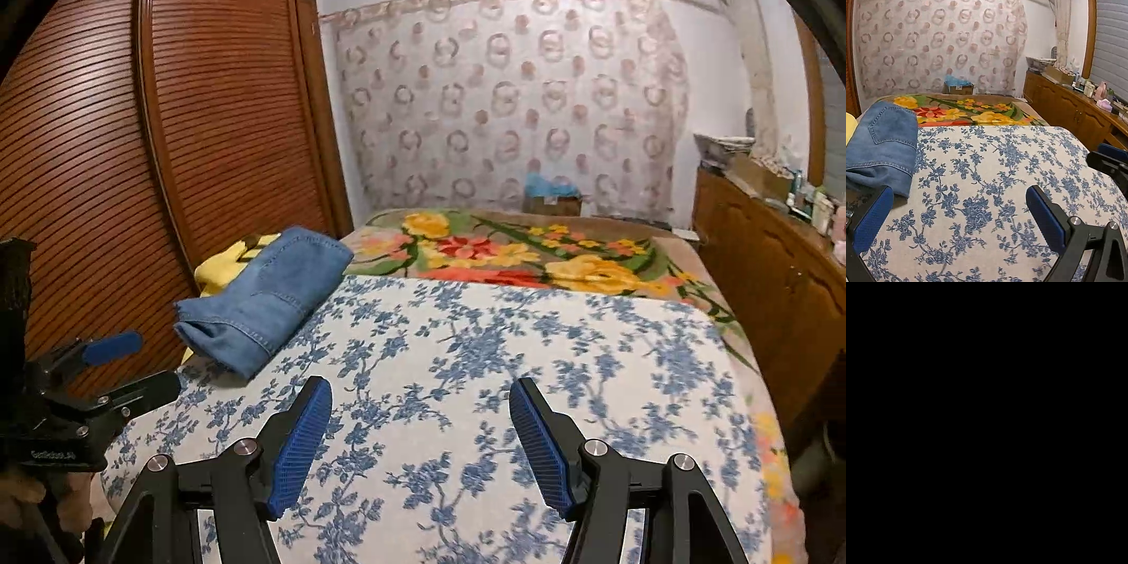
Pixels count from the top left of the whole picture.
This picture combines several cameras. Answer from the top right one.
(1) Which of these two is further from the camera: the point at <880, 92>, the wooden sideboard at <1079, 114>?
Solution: The point at <880, 92>.
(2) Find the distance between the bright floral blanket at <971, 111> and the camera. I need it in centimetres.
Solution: 120.4 cm.
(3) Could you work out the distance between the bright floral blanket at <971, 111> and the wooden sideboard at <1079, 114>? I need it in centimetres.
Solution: 104.8 cm.
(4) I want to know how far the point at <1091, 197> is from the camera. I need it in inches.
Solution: 11.7 in.
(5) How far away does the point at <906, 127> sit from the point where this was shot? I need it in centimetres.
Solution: 33.9 cm.
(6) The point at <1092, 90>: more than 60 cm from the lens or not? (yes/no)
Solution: Yes.
